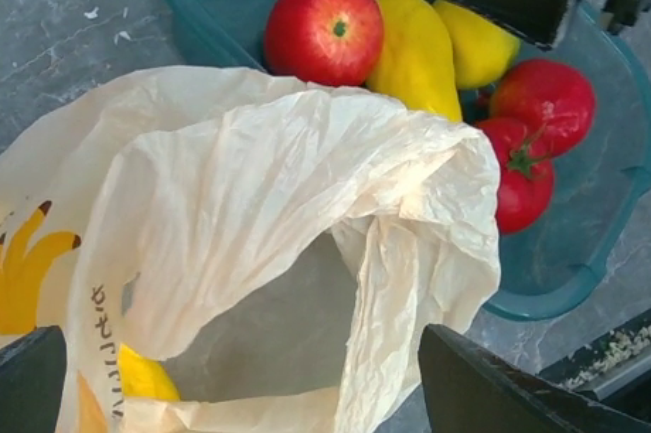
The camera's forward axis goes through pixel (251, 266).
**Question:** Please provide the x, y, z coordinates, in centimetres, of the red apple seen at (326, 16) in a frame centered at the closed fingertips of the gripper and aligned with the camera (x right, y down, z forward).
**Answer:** (4.9, -17.2, 22.7)

